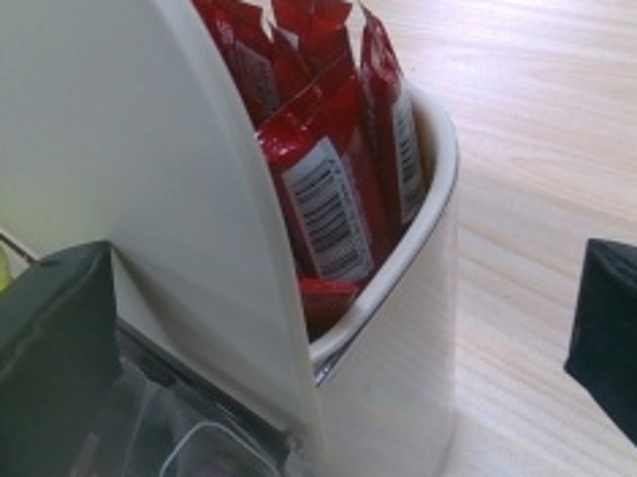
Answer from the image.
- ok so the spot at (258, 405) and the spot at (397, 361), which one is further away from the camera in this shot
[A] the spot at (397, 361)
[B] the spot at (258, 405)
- A
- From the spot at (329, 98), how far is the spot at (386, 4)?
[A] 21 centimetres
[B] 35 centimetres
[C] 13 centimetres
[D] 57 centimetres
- B
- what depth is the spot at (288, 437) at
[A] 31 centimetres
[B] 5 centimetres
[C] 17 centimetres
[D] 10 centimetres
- D
